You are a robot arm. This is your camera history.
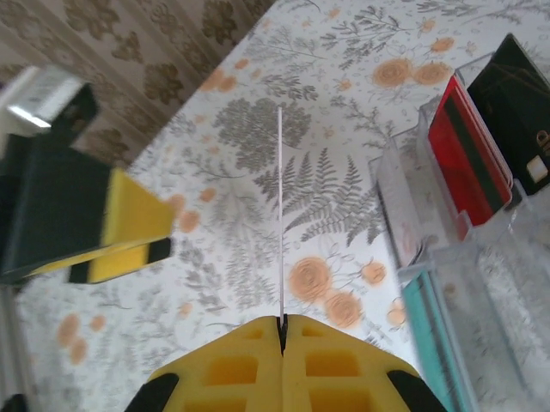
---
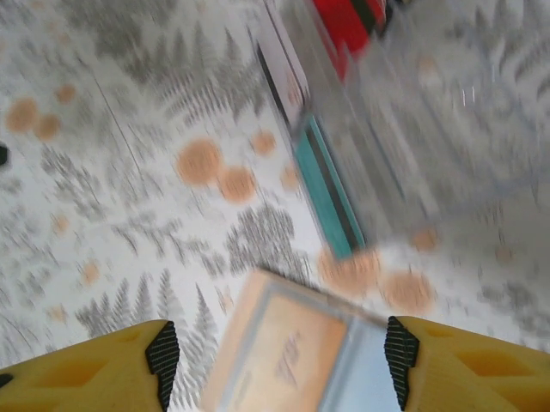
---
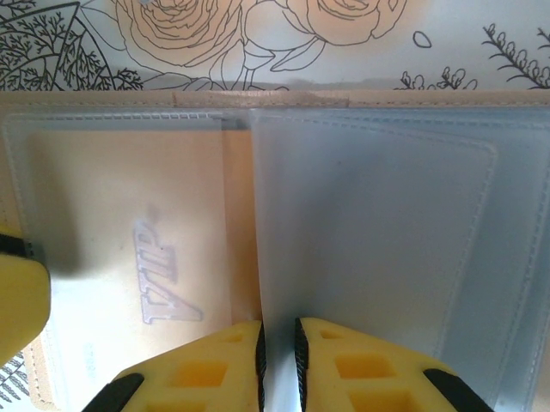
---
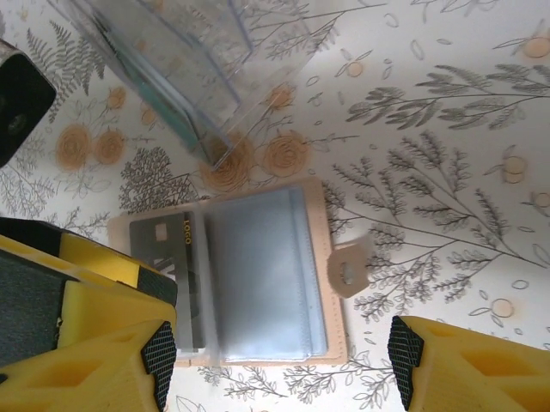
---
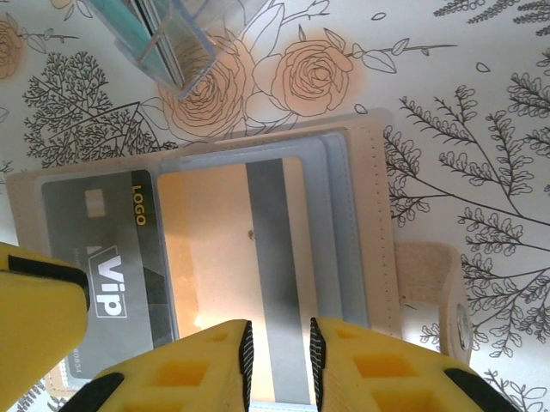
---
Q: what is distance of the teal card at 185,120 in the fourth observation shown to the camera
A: Roughly 0.181 meters.
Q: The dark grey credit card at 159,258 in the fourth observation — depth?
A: Roughly 0.220 meters.
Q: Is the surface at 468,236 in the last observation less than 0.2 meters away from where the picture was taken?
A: Yes.
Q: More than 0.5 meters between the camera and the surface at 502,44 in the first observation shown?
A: No.
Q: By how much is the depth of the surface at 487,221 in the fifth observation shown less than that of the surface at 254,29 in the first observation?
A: 0.423 meters.
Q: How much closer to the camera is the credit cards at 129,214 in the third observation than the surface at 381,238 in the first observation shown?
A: 0.203 meters.
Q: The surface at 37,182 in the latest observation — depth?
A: Roughly 0.153 meters.
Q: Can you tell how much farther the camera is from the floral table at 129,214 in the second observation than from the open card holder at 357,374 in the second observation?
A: Roughly 0.077 meters.
